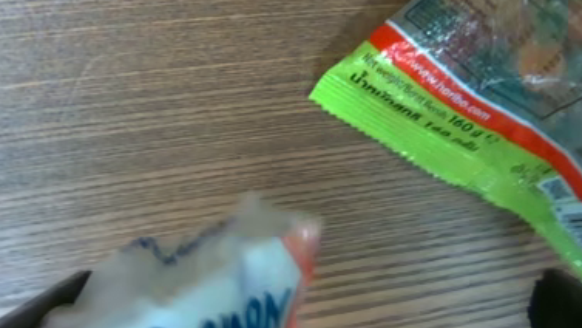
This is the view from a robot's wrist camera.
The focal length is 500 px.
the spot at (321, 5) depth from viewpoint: 16 centimeters
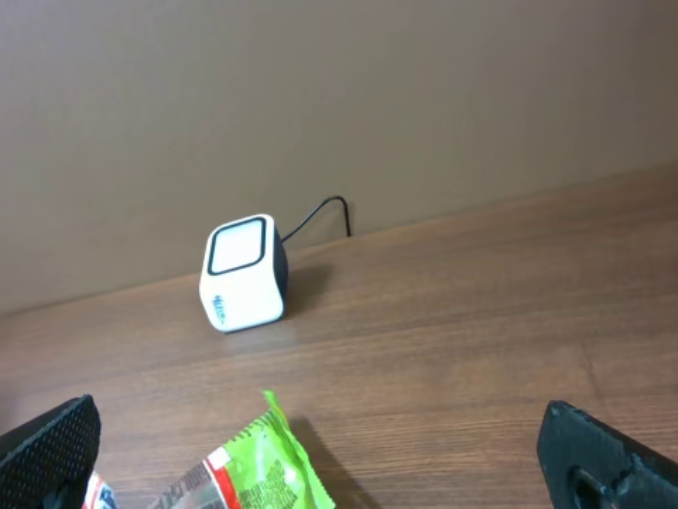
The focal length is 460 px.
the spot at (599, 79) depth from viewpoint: 51 centimeters
